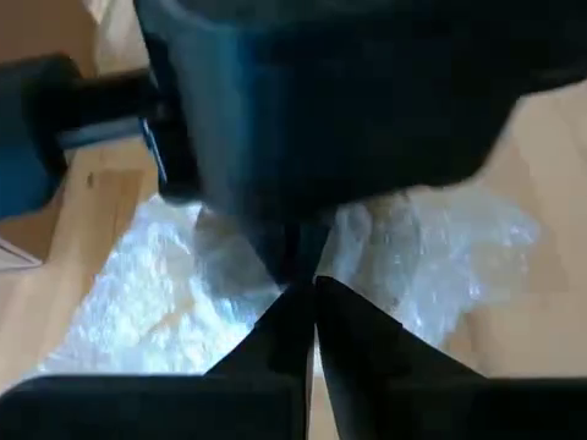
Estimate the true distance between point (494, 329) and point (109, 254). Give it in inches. 9.9
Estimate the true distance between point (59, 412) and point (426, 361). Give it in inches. 2.0
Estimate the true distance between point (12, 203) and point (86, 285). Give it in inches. 7.4
